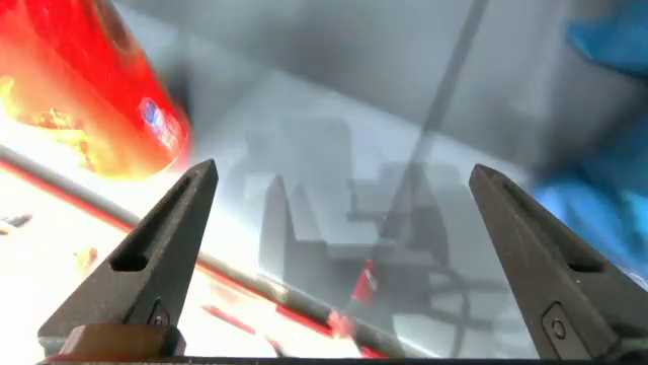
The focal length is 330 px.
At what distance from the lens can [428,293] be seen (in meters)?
0.178

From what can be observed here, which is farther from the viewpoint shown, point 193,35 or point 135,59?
point 193,35

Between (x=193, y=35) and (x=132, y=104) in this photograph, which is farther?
(x=193, y=35)

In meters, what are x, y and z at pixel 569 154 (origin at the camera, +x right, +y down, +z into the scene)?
(0.152, -0.017, 0.203)

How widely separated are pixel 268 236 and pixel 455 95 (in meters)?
0.150

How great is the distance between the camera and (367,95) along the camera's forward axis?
0.724ft

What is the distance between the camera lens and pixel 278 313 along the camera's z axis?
18.6cm

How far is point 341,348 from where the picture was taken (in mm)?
179

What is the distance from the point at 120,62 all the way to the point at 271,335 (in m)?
0.155

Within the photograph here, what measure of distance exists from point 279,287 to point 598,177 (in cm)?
18.2

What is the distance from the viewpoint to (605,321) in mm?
62

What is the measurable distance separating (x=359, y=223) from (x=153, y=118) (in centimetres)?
12.7

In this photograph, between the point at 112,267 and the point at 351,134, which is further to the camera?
the point at 351,134

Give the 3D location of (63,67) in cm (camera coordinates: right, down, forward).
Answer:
(-9.5, -4.2, 12.0)

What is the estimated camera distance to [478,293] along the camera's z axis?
17.6cm

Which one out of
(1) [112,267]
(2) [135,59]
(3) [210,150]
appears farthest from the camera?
(3) [210,150]

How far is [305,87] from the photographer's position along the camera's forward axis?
22.4 centimetres

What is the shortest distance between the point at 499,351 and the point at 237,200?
0.534 ft

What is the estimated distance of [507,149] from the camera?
0.671 ft

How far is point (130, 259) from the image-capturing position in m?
0.078

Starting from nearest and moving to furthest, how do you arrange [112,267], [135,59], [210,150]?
[112,267]
[135,59]
[210,150]

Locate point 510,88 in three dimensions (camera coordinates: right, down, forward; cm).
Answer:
(12.4, -6.2, 21.9)

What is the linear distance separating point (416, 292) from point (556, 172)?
0.114m
